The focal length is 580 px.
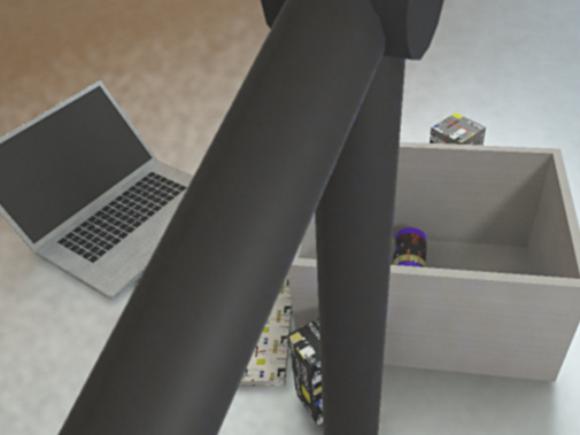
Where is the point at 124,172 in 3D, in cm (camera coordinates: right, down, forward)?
(-36.7, -9.9, 131.6)

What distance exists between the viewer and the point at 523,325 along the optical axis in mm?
796

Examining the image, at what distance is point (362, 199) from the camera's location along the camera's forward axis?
0.383 meters

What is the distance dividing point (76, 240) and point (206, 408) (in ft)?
3.410

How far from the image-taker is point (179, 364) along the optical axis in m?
0.223

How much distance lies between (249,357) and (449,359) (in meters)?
0.701

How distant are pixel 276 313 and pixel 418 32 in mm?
746

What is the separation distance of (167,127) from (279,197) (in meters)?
1.293

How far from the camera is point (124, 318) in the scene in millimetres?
238

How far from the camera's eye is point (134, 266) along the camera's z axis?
1.119 meters

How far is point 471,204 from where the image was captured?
103.4 centimetres

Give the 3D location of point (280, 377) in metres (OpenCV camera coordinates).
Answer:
(-0.014, 0.250, 0.908)

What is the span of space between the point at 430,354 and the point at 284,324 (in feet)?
0.813

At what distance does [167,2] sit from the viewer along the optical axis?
2.086 metres

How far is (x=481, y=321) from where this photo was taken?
31.80 inches

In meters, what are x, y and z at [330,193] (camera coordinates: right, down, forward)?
(0.027, -0.016, 0.388)

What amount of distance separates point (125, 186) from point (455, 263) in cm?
72.7

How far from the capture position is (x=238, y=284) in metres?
0.237
